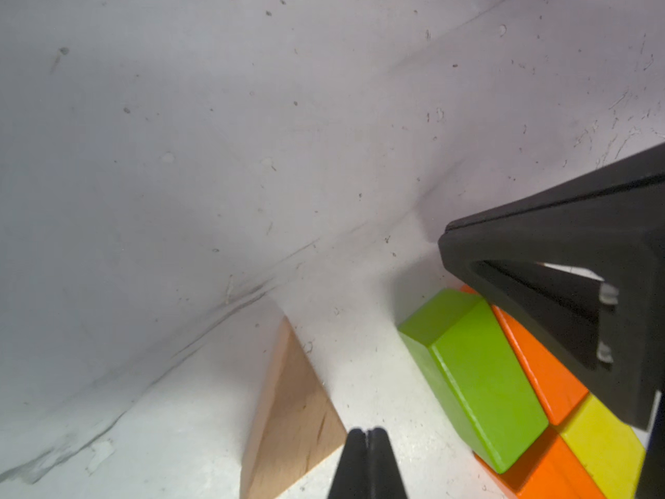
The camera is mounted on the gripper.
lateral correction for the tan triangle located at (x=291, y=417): left
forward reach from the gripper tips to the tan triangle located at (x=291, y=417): 15 mm
